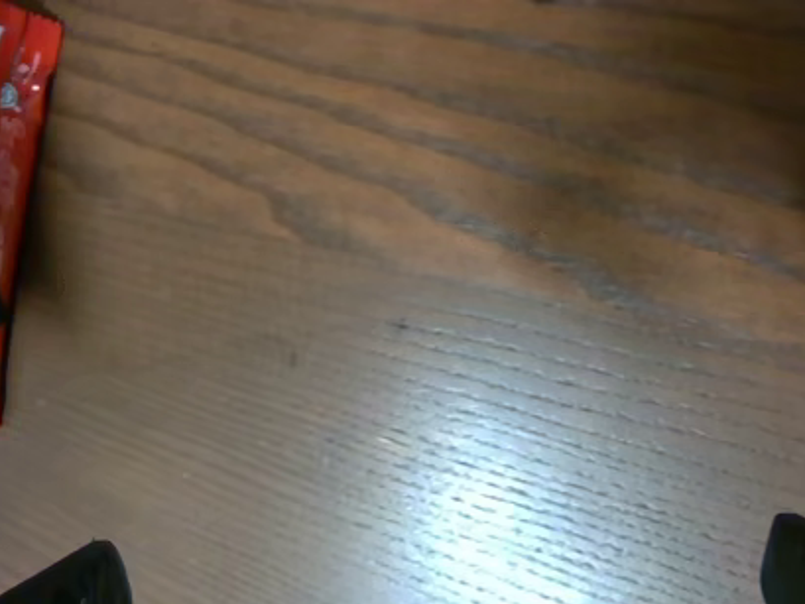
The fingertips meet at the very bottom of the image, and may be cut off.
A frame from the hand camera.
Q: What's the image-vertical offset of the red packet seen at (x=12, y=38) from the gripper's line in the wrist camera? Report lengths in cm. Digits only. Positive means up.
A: +7.8
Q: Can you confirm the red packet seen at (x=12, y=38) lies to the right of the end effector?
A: No.
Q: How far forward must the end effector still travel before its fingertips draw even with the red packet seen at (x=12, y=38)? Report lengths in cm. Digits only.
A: 15.5
